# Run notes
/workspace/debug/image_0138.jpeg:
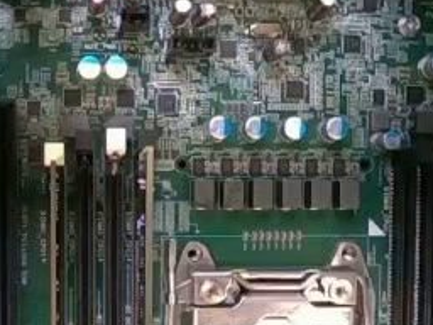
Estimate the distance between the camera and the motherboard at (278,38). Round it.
0.24m
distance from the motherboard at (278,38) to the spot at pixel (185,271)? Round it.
0.09m
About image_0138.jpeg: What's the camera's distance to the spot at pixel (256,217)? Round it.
0.24m
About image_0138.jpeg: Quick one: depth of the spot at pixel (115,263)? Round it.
0.23m
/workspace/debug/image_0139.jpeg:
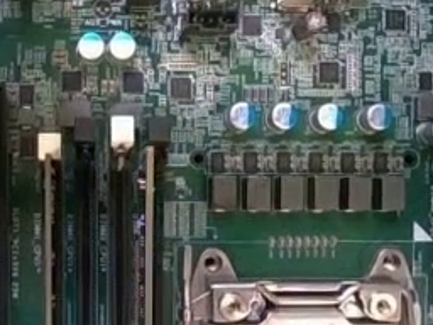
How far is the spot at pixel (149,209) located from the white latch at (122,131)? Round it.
0.03m
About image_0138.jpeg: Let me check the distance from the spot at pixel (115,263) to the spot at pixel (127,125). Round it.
0.05m
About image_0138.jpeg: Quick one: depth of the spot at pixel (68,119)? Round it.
0.23m
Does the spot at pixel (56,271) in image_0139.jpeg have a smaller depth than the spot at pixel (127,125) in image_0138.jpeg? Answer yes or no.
yes
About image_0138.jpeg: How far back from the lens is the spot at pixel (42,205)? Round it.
0.23m
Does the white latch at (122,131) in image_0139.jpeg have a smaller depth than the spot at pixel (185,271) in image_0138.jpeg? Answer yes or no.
yes
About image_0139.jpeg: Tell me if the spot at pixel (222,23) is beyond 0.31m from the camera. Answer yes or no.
no
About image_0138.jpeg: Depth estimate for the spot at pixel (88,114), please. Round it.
0.23m
